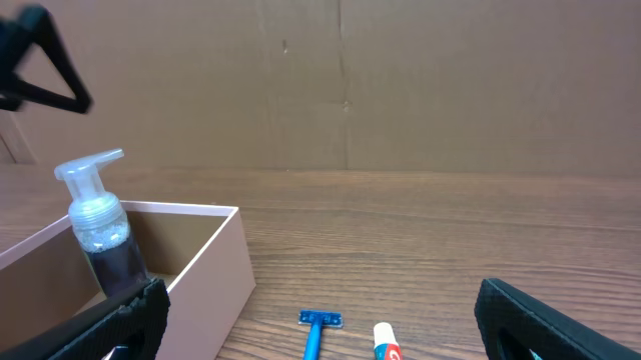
camera-to-surface at (622, 243) distance	38.7 centimetres
the surface at (427, 48) observed depth	53.0 centimetres
viewer distance to the surface at (140, 26)	61.5 centimetres
the surface at (327, 24) observed depth	54.7 centimetres
depth to the surface at (46, 192)	66.6 centimetres
proximity winner the surface at (364, 326) vs the surface at (468, 139)	the surface at (364, 326)
straight-line distance the surface at (46, 192) to the surface at (327, 24)	65.7 centimetres
